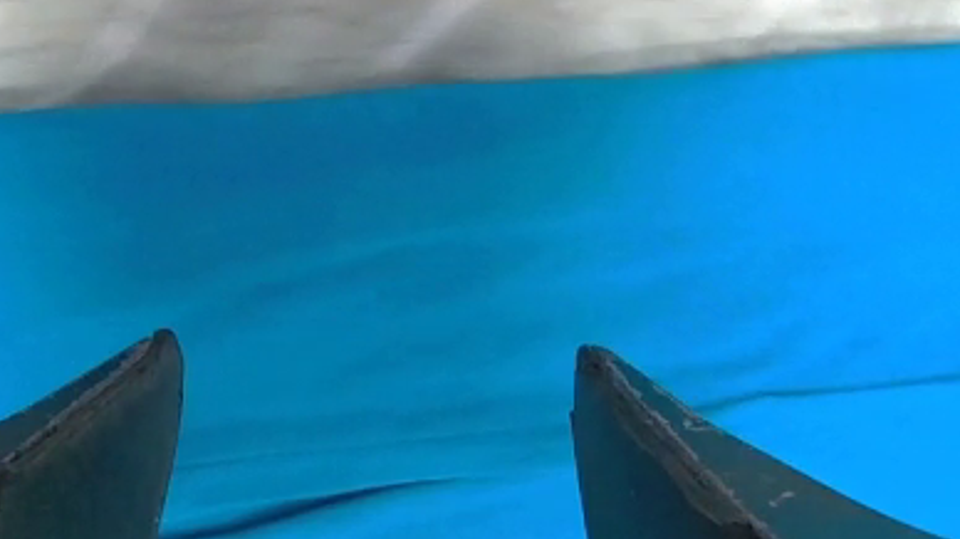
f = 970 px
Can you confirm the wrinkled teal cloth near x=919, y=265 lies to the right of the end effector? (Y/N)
Y
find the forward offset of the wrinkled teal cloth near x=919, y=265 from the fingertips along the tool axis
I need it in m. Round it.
Approx. 0.07 meters.
